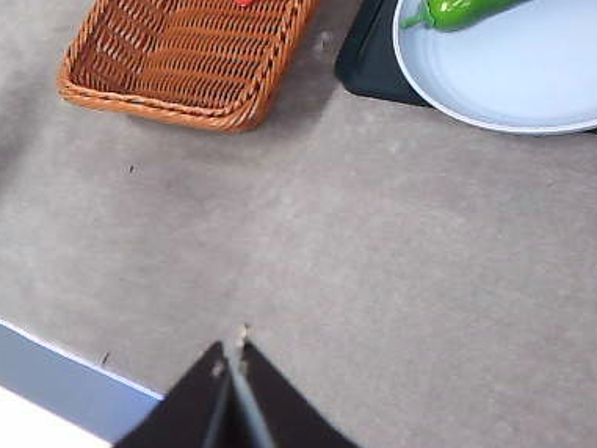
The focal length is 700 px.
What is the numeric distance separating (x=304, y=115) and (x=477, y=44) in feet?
0.411

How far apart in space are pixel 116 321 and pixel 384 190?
0.688 ft

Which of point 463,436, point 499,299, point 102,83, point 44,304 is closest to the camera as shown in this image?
point 463,436

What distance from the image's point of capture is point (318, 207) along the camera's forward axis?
0.482 meters

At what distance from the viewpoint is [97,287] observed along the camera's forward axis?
51.6 centimetres

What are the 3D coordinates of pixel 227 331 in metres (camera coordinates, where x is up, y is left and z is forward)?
(-0.071, 0.047, 0.464)

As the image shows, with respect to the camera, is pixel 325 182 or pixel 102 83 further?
pixel 102 83

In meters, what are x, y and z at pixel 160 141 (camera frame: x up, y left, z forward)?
(0.066, 0.110, 0.557)

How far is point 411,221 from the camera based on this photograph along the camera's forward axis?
0.454 meters

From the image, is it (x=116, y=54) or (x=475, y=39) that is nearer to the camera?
(x=475, y=39)

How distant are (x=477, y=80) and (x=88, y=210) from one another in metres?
0.305

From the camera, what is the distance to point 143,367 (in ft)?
1.555

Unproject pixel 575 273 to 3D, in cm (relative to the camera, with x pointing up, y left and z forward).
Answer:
(-2.7, -15.2, 40.7)

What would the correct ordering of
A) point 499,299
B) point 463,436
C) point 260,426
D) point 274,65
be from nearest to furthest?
point 260,426
point 463,436
point 499,299
point 274,65

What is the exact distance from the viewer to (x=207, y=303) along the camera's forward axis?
0.479 m

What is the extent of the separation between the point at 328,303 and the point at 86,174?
245 mm

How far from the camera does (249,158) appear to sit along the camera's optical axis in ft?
1.705

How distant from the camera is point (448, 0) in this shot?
47.7 centimetres

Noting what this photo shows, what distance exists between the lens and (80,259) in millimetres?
534

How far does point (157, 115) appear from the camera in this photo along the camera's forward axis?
0.512 m

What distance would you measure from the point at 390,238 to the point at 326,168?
0.074m

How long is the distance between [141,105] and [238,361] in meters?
0.420

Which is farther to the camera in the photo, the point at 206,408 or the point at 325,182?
the point at 325,182
